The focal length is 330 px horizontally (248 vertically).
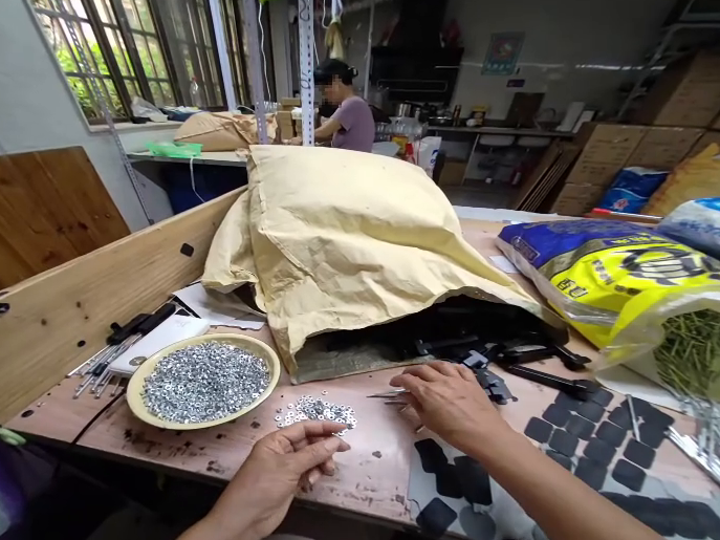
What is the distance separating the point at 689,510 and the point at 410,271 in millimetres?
444

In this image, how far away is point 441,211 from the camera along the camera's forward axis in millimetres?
638

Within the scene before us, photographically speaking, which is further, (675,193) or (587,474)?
(675,193)

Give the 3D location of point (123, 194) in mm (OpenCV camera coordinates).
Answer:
(-1264, -528, 1726)

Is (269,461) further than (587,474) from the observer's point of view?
No

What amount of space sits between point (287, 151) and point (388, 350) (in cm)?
57.3

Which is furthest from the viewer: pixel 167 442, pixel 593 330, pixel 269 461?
pixel 593 330

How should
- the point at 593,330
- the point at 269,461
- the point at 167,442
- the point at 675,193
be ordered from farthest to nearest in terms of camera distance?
the point at 675,193
the point at 593,330
the point at 167,442
the point at 269,461

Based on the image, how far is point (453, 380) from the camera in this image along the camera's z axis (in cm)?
35.6

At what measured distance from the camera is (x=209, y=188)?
178.6cm

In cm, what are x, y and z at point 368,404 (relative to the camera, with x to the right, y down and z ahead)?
(1.1, 23.6, 41.8)

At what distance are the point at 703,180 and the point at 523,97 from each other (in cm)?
199.9

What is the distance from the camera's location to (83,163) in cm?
114.6

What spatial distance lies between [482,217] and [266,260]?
2.738 ft

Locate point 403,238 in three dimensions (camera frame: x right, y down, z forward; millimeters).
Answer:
(75, -72, 600)

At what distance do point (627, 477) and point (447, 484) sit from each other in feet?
0.67

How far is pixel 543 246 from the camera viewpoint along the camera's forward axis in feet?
2.43

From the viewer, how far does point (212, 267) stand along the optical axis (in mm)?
574

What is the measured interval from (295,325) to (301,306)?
68 mm

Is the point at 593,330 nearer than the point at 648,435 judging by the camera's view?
No

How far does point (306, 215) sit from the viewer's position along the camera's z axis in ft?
1.97

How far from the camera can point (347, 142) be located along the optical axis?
1.89 m

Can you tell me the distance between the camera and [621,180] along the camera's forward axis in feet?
7.24
